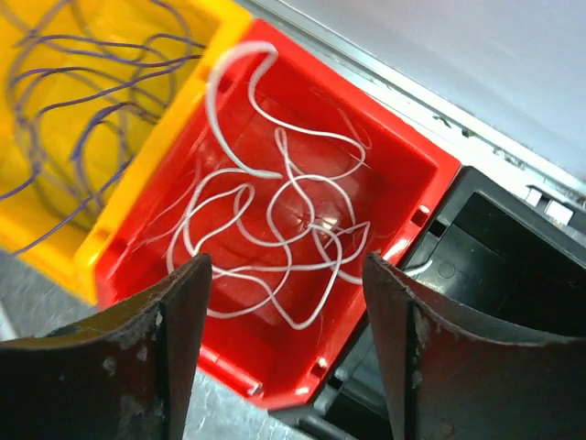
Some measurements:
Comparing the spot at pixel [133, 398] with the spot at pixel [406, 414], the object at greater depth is the spot at pixel [406, 414].
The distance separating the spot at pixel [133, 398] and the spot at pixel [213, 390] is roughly 19.5 centimeters.
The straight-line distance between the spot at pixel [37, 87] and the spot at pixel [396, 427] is 26.5 centimeters.
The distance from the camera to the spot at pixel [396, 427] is 10.8 centimeters.
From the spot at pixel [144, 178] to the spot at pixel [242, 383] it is 13.0 centimeters.
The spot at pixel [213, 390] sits 25.1 centimeters from the camera.
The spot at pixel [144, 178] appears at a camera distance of 16.4 centimeters.
